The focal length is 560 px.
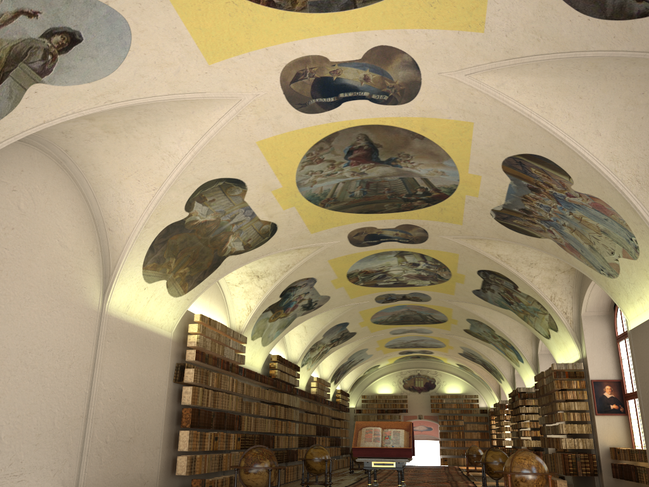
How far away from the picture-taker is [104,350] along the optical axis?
11.6 metres

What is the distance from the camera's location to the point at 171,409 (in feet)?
48.0

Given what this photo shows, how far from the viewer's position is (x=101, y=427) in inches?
449

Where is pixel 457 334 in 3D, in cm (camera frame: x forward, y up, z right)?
(3025, -429, 715)

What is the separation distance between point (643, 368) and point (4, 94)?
12.8m

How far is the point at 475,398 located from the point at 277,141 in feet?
113

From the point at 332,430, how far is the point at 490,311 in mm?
14162

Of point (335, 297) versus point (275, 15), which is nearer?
point (275, 15)

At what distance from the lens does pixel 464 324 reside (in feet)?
89.3

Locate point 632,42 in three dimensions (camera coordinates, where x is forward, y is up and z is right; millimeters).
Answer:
(7125, 2694, 3910)

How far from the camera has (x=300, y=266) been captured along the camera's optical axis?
1817 centimetres

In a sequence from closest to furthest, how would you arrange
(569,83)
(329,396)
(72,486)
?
(569,83), (72,486), (329,396)

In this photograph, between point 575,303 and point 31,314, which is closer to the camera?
point 31,314

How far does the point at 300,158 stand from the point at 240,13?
4.38m

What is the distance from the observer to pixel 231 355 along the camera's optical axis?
17.4 m

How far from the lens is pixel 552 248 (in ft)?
45.7

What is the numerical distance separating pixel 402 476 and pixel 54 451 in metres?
7.37

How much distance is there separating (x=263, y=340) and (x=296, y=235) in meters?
6.62

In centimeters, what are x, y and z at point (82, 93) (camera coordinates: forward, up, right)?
(838, 240, -360)

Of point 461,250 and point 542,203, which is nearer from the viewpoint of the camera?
point 542,203

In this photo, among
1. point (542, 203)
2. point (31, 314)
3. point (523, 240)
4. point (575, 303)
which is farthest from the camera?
point (575, 303)

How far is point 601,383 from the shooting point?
643 inches

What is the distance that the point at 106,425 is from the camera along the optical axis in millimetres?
11563
